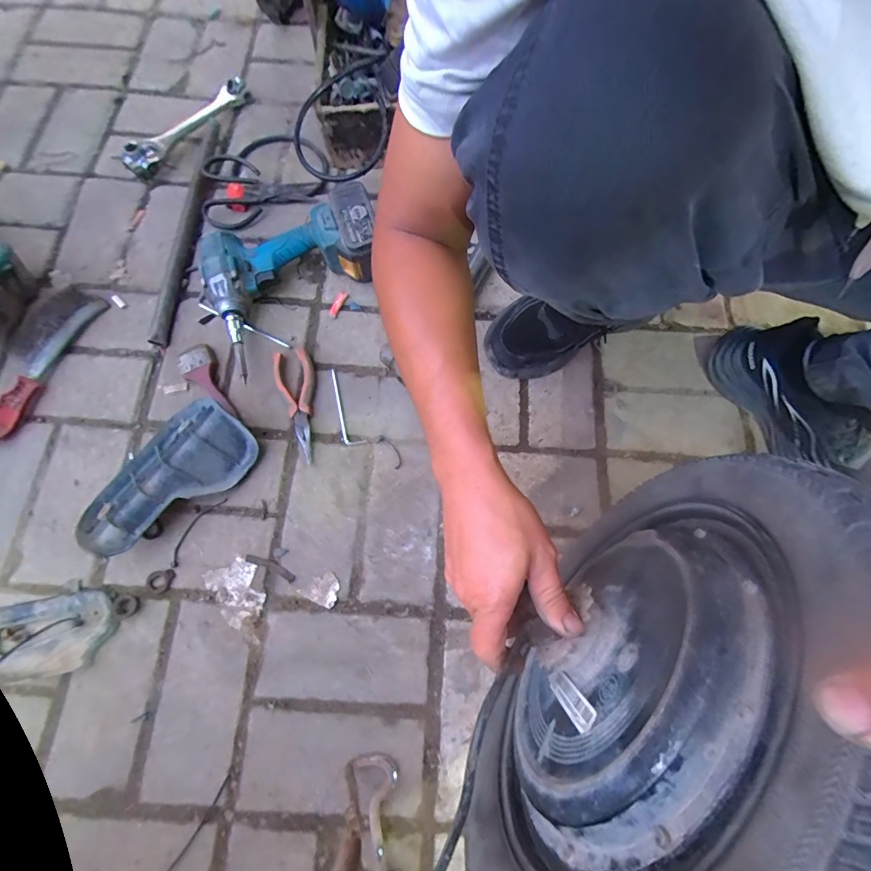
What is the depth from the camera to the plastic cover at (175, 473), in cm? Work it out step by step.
Edge pixels: (95, 556), (238, 418)
Physical span parallel to the image plane ≈ 24.0 cm
Apparent span = √((238 − 95)² + (556 − 418)²) = 199 px
Focal length ≈ 400 px
Distance = focal length × physical span ÷ apparent span = 400 × 24.0 ÷ 199 = 48.2 cm
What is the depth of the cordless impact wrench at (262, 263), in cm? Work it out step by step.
Edge pixels: (200, 304), (373, 208)
Physical span parallel to the image plane ≈ 26.9 cm
Apparent span = √((373 − 200)² + (304 − 208)²) = 198 px
Distance = focal length × physical span ÷ apparent span = 400 × 26.9 ÷ 198 = 54.3 cm
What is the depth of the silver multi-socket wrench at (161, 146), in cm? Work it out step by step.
Edge pixels: (128, 170), (241, 78)
Physical span parallel to the image plane ≈ 23.2 cm
Apparent span = √((241 − 128)² + (170 − 78)²) = 146 px
Distance = focal length × physical span ÷ apparent span = 400 × 23.2 ÷ 146 = 63.6 cm
